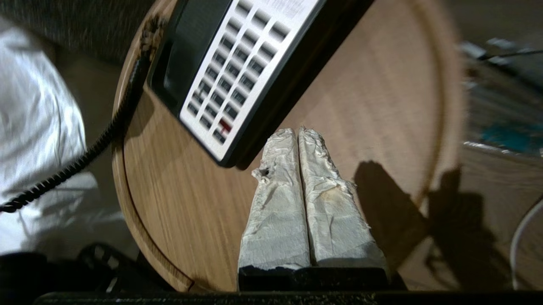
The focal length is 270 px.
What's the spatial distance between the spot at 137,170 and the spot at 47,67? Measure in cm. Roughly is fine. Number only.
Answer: 23
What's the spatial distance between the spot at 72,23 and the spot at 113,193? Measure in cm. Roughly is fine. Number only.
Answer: 35
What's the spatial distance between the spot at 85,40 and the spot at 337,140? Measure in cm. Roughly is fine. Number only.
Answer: 46
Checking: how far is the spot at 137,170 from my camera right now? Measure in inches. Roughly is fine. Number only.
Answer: 14
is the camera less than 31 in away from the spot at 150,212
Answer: Yes.
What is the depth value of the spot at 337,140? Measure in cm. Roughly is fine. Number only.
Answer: 24
